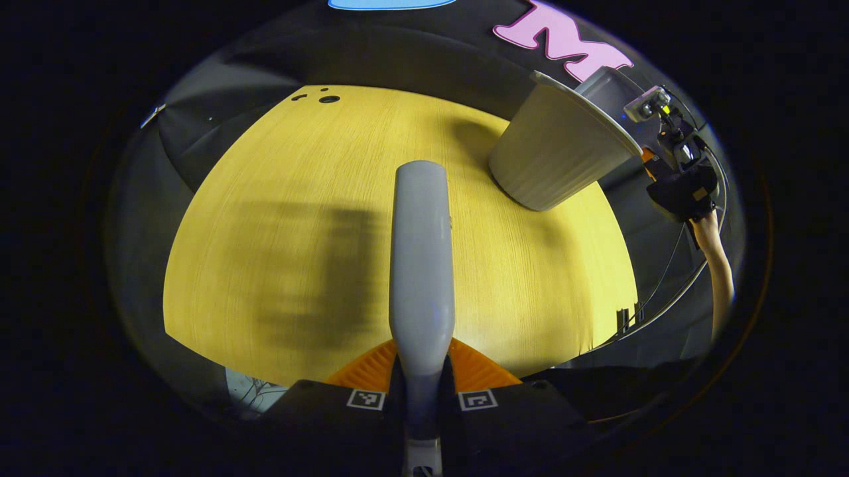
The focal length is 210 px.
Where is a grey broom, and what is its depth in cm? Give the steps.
Location: (420, 252)
Endpoints: (389, 318), (454, 318)
Size in pixels = 454 − 389 = 65 px
Real size ≈ 3.2 cm
Distance from the camera = focal length × real size ÷ size in pixels = 210 × 3.2 ÷ 65 = 10.3 cm
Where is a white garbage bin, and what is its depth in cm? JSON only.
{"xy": [557, 155], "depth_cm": 22.9}
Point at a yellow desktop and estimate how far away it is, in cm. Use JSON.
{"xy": [278, 166], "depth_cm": 25.0}
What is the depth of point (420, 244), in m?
0.111
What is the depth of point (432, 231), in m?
0.114
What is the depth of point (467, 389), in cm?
7.4
